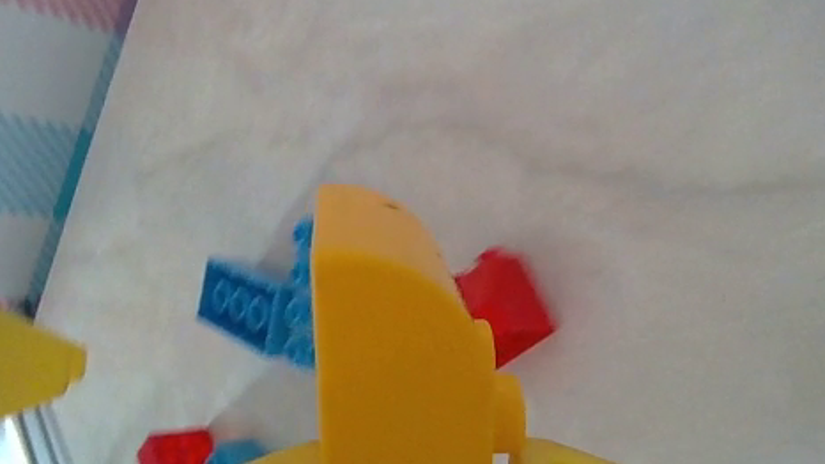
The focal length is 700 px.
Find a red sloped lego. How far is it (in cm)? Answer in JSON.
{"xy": [498, 287], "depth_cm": 22.0}
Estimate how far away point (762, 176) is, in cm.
18.8
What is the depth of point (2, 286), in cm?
61.6
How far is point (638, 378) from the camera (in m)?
0.206
